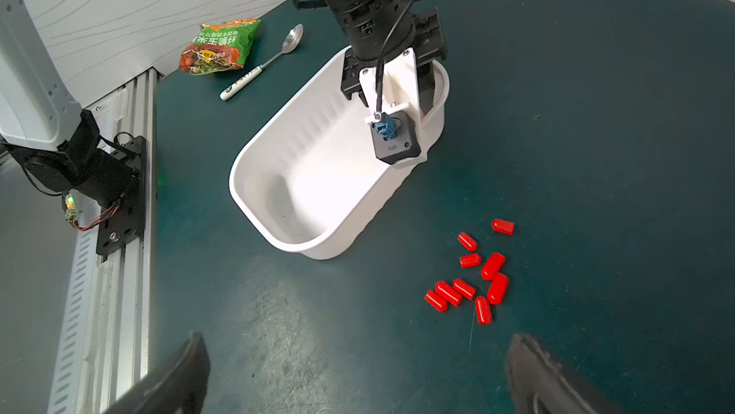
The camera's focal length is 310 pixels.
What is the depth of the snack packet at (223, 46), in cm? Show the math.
Physical size ≈ 12.6 cm
Edge pixels: (182, 52), (252, 42)
Size in pixels = √((252 − 182)² + (52 − 42)²) = 71 px
Distance from the camera = focal length × physical size ÷ size in pixels = 310 × 12.6 ÷ 71 = 55.0 cm
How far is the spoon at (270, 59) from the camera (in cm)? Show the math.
Physical size ≈ 18.4 cm
Edge pixels: (225, 100), (303, 30)
Size in pixels = √((303 − 225)² + (100 − 30)²) = 105 px
Distance from the camera = focal length × physical size ÷ size in pixels = 310 × 18.4 ÷ 105 = 54.3 cm
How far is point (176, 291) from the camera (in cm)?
38.3
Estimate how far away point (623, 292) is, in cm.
25.4
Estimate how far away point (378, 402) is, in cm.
26.4
